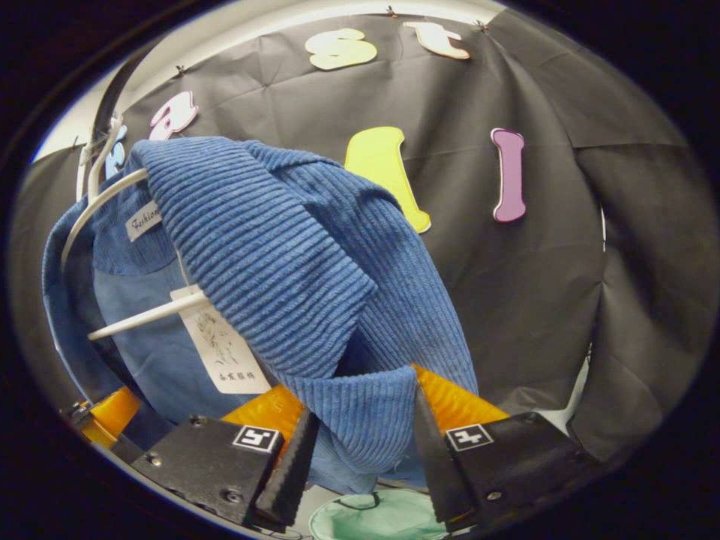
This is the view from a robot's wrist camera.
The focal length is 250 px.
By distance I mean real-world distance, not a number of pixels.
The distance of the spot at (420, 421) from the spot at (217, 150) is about 0.157 metres.
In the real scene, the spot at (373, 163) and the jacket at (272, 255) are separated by 0.471 metres, point to point.
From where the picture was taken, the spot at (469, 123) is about 0.461 metres away.
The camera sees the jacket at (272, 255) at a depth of 0.080 metres.
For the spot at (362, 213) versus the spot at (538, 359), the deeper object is the spot at (538, 359).
